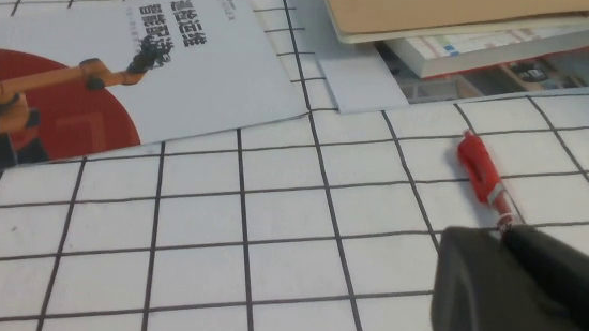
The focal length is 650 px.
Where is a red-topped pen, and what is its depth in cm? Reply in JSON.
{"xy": [473, 155], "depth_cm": 36.6}
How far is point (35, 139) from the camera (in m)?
0.408
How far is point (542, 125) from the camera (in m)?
0.399
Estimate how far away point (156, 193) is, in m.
0.364
